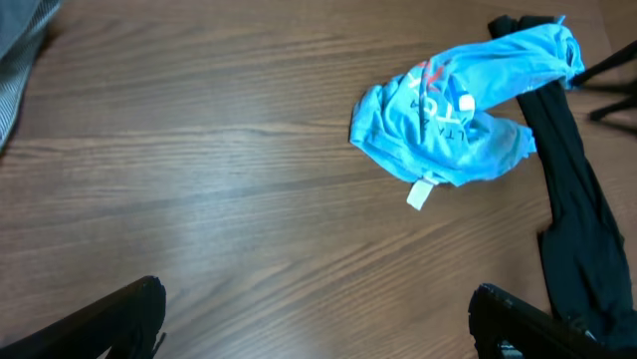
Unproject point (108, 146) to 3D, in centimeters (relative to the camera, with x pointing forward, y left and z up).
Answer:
(31.1, 20.4, 3.3)

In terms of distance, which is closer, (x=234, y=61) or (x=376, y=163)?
(x=234, y=61)

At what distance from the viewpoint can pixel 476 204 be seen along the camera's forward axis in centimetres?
50.9

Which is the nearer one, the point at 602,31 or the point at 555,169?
the point at 555,169

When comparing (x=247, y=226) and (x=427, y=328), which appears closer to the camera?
(x=247, y=226)

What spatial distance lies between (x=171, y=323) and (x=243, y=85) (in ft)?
0.866

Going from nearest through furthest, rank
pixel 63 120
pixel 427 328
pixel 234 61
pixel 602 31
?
pixel 63 120, pixel 234 61, pixel 427 328, pixel 602 31

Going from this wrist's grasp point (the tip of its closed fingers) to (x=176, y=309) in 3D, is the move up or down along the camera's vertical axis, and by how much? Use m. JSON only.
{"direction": "down", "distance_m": 0.093}

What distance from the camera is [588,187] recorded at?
2.050 ft

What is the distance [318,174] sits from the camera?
0.401 m

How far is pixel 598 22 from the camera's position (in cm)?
77.7

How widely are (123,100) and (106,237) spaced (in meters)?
0.136

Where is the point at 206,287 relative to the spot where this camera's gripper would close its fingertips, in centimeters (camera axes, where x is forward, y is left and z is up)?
(23.3, 11.4, -7.6)

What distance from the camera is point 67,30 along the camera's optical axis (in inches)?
12.23

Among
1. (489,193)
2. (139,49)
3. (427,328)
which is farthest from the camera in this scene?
(489,193)

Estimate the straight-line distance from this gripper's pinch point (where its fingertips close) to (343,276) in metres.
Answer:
0.313

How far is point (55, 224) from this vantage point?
0.284 m

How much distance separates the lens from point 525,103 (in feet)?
1.961

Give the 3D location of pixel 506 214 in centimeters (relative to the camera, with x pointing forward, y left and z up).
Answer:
(53.5, -31.0, -5.8)

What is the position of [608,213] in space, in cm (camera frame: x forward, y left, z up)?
(62.3, -56.3, -6.6)

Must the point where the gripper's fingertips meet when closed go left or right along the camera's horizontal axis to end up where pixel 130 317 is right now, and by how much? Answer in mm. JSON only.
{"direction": "left", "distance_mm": 45}

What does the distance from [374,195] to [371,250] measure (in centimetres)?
7.2

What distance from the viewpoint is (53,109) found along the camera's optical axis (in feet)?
0.972

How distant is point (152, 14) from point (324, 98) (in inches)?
8.44

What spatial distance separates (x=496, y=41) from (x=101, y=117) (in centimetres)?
58.2

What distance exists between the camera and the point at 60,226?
28.6 centimetres

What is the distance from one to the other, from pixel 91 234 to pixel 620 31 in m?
1.133
